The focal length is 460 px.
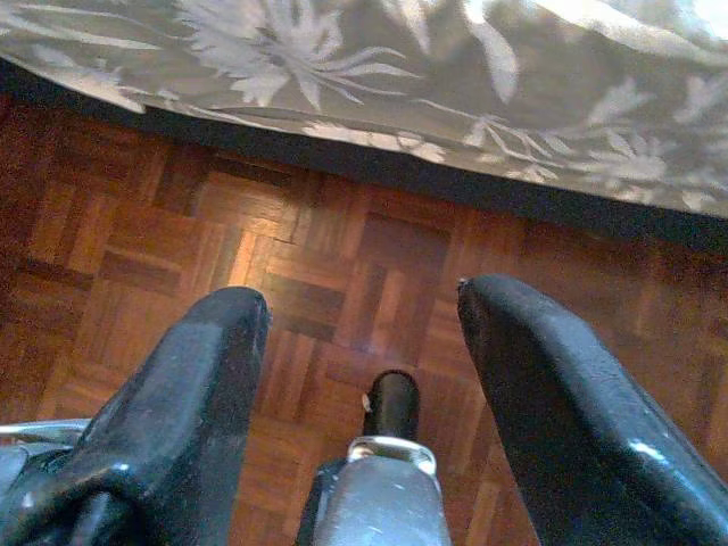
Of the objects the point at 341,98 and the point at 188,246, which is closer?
the point at 341,98

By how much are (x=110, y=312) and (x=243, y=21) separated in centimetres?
54.3

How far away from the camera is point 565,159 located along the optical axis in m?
0.493

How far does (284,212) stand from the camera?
706mm

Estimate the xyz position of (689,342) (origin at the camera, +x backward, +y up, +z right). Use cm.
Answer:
(-66.5, -11.0, 49.1)

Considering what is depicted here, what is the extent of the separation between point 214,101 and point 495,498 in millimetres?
672

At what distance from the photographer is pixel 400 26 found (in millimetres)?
343

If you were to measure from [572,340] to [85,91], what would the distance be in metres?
0.703

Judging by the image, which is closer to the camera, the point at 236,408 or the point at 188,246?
the point at 236,408

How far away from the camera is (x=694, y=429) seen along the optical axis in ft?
2.195

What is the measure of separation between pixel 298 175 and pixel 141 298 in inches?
12.51

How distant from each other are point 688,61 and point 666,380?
51.3 centimetres

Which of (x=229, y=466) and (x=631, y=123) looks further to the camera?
(x=631, y=123)

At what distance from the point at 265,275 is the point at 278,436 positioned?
25.0cm

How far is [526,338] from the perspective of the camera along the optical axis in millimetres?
73

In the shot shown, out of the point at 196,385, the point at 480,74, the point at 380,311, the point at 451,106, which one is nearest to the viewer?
the point at 196,385

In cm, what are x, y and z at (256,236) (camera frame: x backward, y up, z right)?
(-71.1, 5.1, -15.7)

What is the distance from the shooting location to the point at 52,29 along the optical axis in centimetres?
44.5

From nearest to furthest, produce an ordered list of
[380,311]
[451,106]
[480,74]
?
[480,74]
[451,106]
[380,311]

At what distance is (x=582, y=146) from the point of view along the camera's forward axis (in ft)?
1.497

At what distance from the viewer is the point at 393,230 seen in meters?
0.691

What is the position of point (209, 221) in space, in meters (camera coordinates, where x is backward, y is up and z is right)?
(-0.717, 0.074, -0.232)

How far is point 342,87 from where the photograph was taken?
44.3 centimetres
